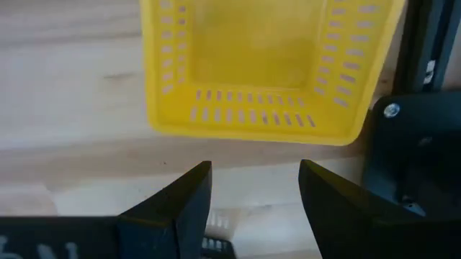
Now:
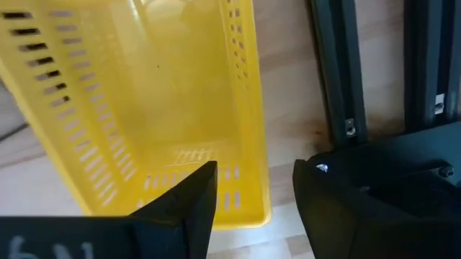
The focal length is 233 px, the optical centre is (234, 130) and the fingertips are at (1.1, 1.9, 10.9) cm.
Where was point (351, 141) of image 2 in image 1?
[425, 87]
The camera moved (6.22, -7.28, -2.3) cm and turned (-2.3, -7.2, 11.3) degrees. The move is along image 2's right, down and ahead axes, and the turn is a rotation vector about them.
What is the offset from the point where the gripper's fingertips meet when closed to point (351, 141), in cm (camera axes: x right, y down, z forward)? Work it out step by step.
Match in image 1: (425, 87)
Lens distortion: small
Corrected for the turn = (425, 87) rotated by (2.3, 7.2, -11.3) degrees = (467, 27)
Disparity in x = 467 - 351 = 116 px
Pixels from centre = 467 - 234 = 233 px
Depth = (focal length × move right - pixels from centre × move ahead) / disparity = (233 × 6.22 - 233 × (-2.3)) / 116 = (1449.26 - (-535.9)) / 116 = 1985.16 / 116 = 17.1 cm
Right of the camera = (x - centre x) × depth / focal length = (351 - 234) × 17.1 / 233 = 8.6 cm
Down from the camera = (y - centre y) × depth / focal length = (141 - 130) × 17.1 / 233 = 0.8 cm
Offset = (right, down, depth) - fingertips = (8.6, 0.8, 17.1) - (1.1, 1.9, 10.9) = (7.5, -1.1, 6.2) cm
Would the fingertips close on that exact spot? no
